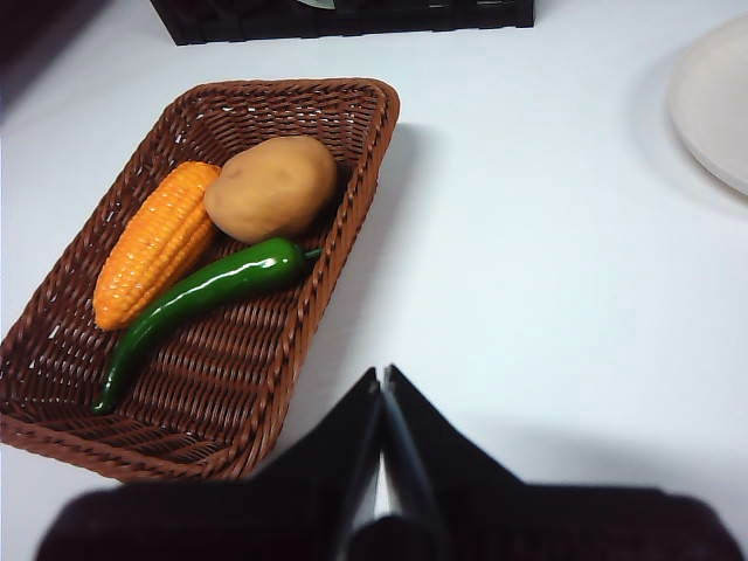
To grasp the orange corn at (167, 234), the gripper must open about 4.8 centimeters.
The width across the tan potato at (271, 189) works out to 6.5 centimeters.
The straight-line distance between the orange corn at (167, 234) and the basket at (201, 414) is 11.9 centimeters.
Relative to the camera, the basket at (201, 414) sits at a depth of 31.2 centimeters.
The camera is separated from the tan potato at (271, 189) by 32.9 centimeters.
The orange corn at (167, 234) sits 34.5 centimeters from the camera.
